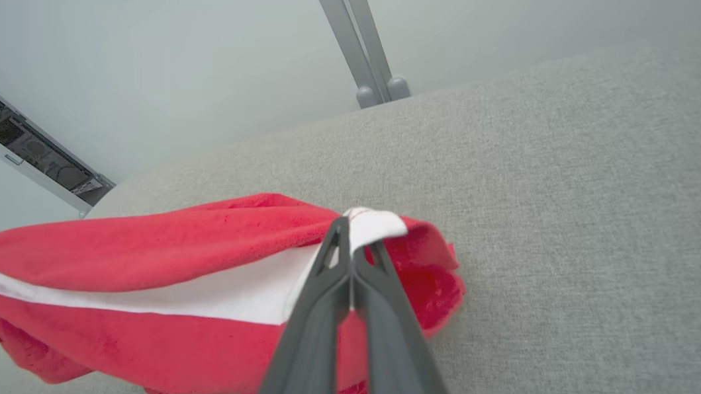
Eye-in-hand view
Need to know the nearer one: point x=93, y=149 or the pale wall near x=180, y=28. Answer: The pale wall near x=180, y=28.
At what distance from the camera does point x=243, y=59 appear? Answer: About 68.6 cm.
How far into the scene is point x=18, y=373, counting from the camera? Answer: About 33.7 cm.
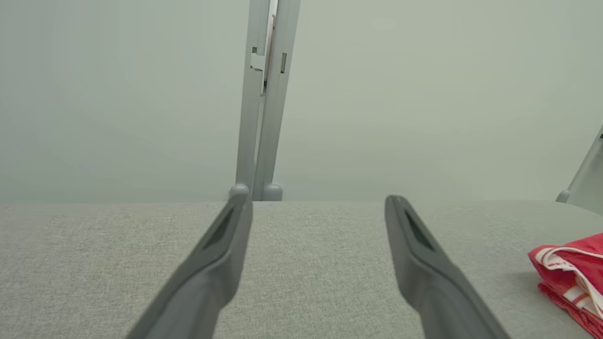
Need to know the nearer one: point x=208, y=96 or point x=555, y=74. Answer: Point x=208, y=96.
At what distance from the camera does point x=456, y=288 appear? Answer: About 6.9 cm.
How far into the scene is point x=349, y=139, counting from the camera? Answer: About 71.2 cm.
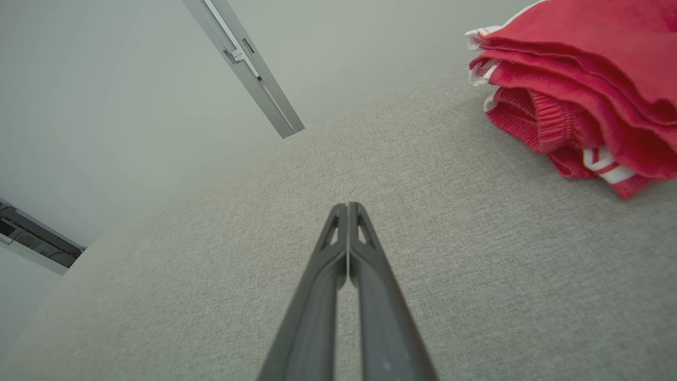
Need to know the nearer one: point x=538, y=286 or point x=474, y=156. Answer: Point x=538, y=286.
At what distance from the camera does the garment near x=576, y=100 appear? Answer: About 13.9 cm.
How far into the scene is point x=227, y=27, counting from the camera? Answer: About 58.8 cm.
